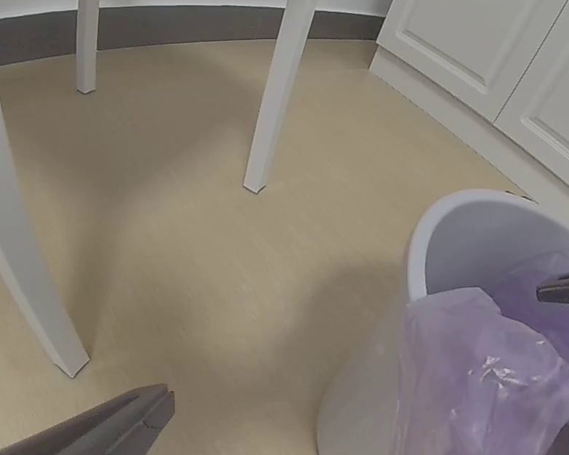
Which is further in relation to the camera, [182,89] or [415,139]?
[415,139]

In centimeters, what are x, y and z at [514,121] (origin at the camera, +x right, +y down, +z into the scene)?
(50.8, -23.6, 72.2)

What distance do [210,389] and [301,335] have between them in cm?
11.6

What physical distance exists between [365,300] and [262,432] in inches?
8.12

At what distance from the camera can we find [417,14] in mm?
815

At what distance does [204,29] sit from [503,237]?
0.842m

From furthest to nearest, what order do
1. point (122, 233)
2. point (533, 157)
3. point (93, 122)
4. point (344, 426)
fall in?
point (533, 157) → point (93, 122) → point (122, 233) → point (344, 426)

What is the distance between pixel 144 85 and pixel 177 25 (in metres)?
0.231

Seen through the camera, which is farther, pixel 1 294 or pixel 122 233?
pixel 122 233

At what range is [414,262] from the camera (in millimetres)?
181

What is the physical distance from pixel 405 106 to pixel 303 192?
50.3cm

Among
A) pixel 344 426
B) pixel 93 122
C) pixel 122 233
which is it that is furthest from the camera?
pixel 93 122

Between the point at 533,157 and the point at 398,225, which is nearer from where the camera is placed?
the point at 398,225

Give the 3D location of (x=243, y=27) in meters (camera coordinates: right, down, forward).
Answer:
(-0.118, -0.513, 0.904)

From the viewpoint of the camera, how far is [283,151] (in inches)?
25.24

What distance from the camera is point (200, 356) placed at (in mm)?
371

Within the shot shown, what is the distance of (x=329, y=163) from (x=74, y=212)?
407mm

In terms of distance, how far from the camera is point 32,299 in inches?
8.98

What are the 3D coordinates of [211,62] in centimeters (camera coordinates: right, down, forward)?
(-17.1, -36.9, 80.5)

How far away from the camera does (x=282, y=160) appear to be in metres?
0.621

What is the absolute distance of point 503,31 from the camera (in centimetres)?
66.9

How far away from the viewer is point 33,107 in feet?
1.832

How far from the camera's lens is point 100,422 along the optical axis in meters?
0.073
